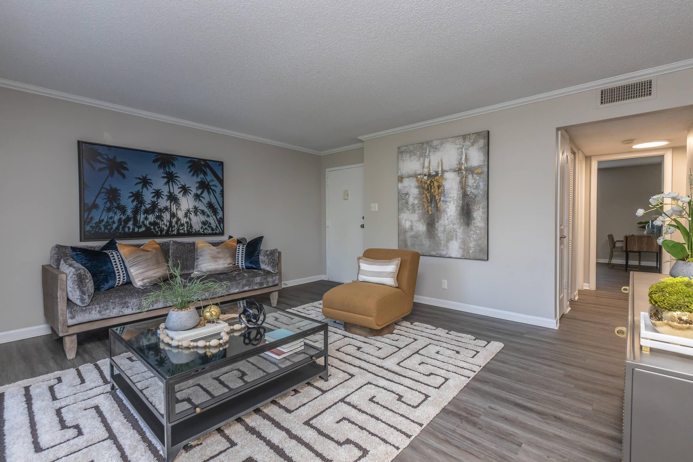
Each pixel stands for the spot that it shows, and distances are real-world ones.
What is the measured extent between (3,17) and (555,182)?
463 centimetres

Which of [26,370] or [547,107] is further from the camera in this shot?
[547,107]

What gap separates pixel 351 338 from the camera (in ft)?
9.98

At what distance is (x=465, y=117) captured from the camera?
3.93 meters

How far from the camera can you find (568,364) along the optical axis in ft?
8.28

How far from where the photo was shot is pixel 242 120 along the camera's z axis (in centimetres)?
415

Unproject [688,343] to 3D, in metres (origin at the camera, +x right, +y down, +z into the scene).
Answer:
(1.01, 0.33, 0.94)

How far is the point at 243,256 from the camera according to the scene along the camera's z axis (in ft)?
13.8

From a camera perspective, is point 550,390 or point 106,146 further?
point 106,146

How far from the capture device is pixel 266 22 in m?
2.13

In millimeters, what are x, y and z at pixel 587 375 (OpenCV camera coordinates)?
(1757, 1055, 2344)

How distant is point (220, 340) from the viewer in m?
1.96

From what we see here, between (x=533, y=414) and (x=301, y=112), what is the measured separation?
3.57 meters

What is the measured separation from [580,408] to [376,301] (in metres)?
1.57

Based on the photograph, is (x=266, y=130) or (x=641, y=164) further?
(x=641, y=164)

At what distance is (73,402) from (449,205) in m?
3.89

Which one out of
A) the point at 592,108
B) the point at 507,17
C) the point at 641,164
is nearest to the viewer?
the point at 507,17

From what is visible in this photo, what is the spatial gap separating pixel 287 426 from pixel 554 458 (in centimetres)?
134

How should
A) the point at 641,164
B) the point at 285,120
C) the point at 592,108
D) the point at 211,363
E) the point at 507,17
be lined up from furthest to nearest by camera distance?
the point at 641,164
the point at 285,120
the point at 592,108
the point at 507,17
the point at 211,363

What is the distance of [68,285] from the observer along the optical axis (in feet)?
8.82

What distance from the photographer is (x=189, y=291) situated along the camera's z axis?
81.4 inches

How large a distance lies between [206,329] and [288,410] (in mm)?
725

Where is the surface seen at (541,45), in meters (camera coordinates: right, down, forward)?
(1.46, -1.39, 2.40)
